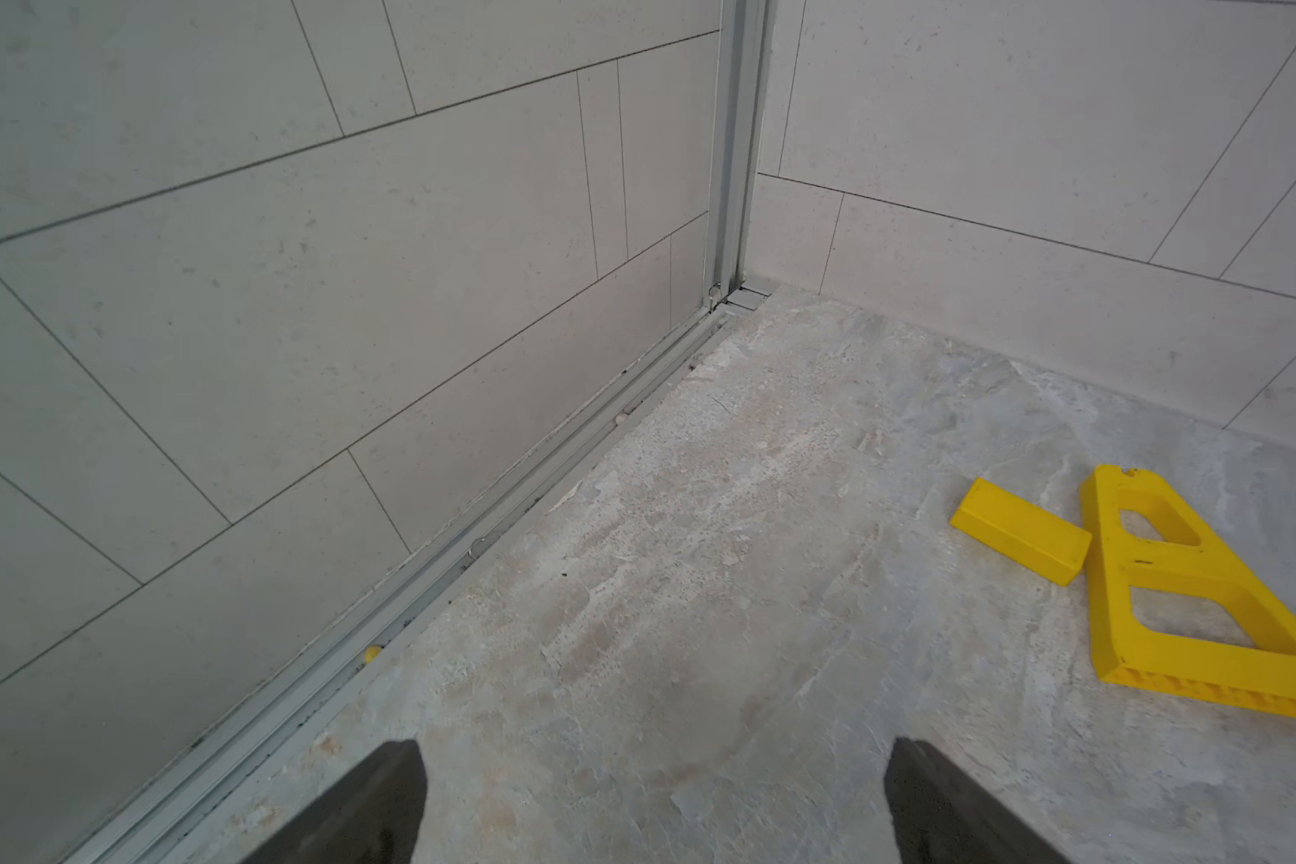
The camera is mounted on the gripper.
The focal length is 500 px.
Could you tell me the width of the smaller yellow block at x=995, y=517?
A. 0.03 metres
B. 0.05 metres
A
